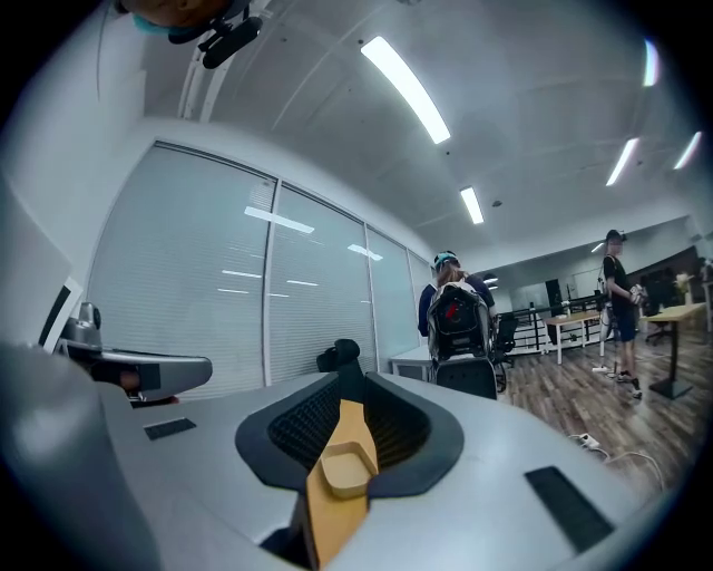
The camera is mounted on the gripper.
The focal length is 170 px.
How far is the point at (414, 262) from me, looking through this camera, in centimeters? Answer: 278.7 centimeters
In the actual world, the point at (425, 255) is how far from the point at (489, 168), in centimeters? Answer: 207.3 centimeters
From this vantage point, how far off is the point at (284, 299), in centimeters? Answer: 111.0 centimeters
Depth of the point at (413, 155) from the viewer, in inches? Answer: 81.7 inches
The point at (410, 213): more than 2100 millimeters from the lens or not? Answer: yep
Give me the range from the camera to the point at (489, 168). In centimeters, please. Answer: 211.9 centimeters
